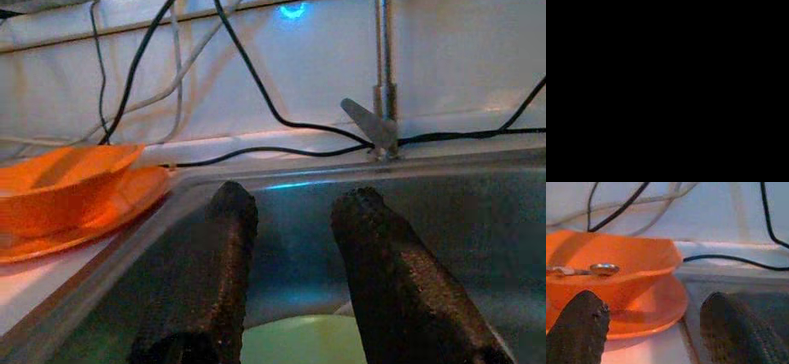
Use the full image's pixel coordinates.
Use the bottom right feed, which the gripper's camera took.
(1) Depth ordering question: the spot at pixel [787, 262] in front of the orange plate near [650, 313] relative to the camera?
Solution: no
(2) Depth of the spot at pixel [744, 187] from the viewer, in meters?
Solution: Looks like 0.507 meters.
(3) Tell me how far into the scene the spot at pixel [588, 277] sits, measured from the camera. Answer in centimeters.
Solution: The spot at pixel [588, 277] sits about 27.4 centimeters away.
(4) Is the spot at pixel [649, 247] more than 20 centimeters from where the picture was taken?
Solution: yes
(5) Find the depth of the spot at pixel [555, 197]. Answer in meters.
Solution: Looks like 0.484 meters.
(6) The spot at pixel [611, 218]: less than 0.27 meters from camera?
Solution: no
